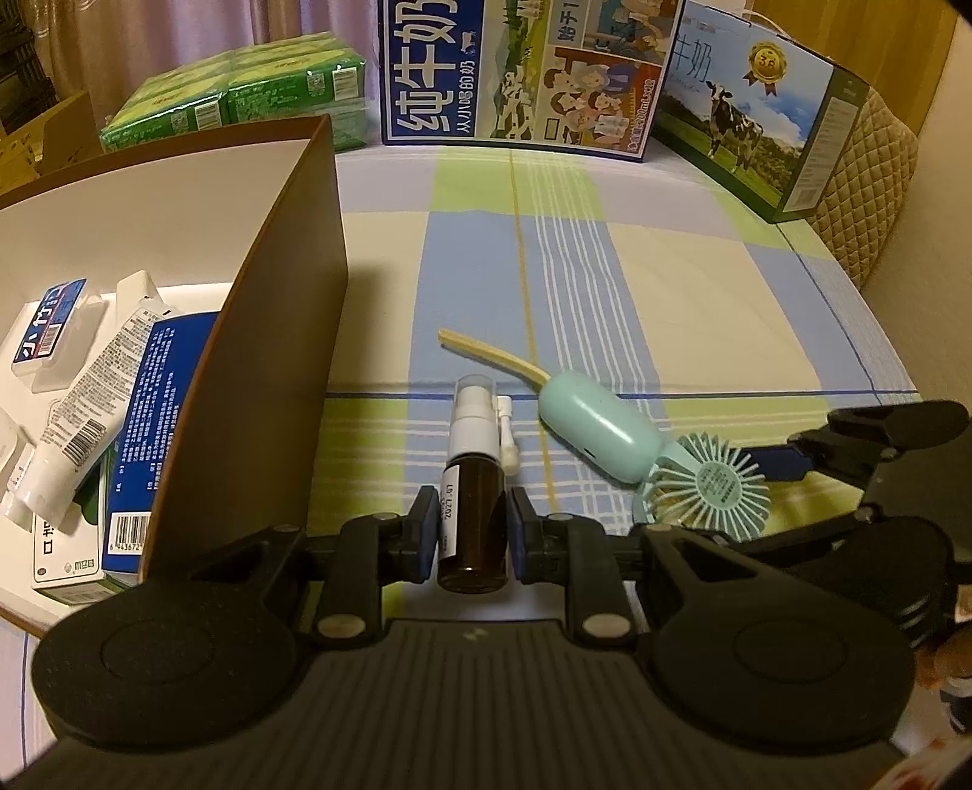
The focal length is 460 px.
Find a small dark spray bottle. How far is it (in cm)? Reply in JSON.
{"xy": [474, 484], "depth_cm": 15.2}
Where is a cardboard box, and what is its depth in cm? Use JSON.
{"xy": [562, 75], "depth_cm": 35.7}
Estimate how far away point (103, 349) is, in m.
0.181
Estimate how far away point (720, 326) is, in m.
0.294
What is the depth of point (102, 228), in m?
0.223
